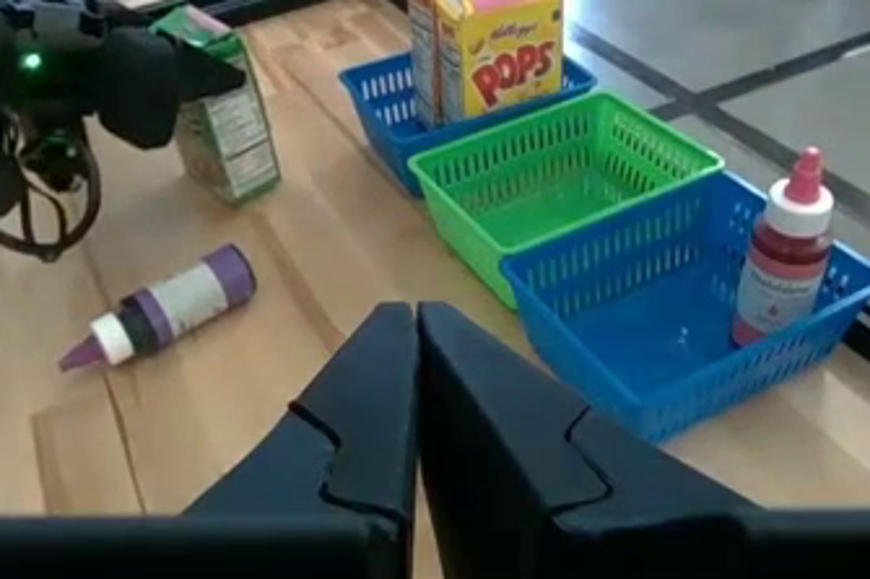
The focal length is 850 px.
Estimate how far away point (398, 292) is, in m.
0.510
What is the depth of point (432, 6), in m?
0.551
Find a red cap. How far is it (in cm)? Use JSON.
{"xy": [806, 172], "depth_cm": 37.5}
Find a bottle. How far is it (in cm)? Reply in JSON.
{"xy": [788, 255], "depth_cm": 39.1}
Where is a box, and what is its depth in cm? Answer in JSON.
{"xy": [494, 14], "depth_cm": 52.2}
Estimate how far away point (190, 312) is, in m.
0.483
